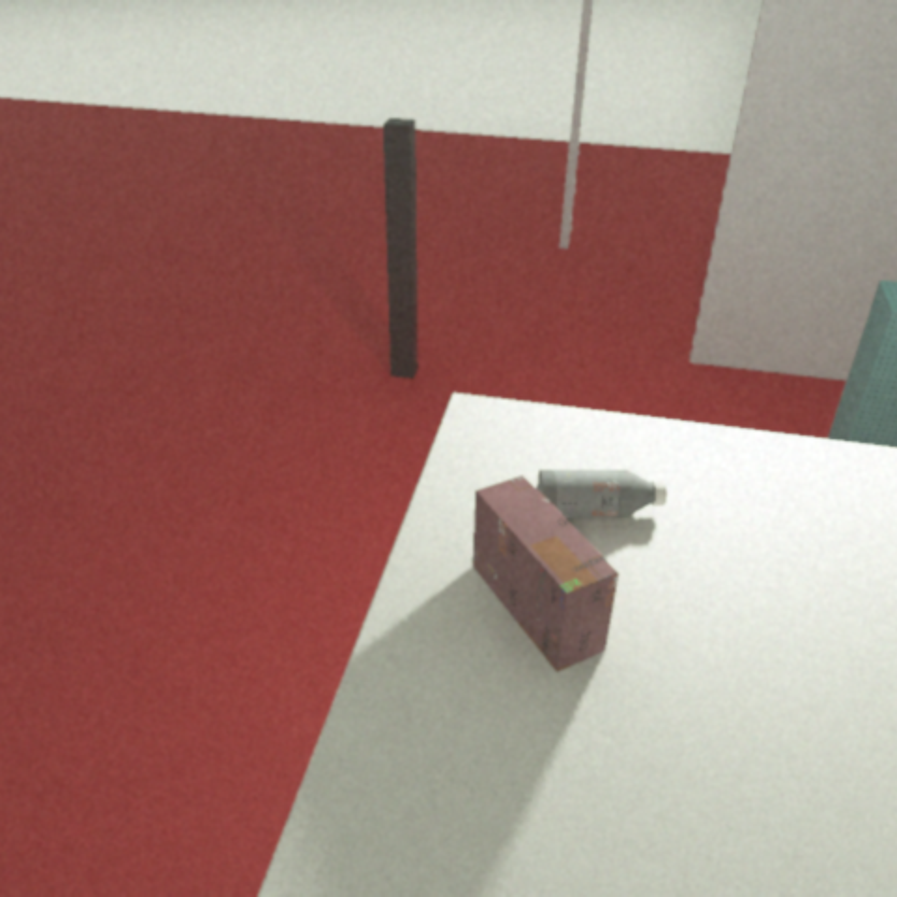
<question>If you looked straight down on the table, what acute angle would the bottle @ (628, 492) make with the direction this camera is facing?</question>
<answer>88°</answer>
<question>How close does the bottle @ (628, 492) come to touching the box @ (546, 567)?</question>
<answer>4.5 centimetres</answer>
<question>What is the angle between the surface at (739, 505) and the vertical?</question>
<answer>90°</answer>
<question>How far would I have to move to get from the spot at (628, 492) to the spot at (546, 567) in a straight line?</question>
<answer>22.0 centimetres</answer>
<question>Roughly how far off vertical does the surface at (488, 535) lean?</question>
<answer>0°</answer>
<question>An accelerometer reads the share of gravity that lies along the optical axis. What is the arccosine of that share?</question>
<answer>54°</answer>
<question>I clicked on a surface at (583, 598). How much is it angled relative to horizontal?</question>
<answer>89°</answer>
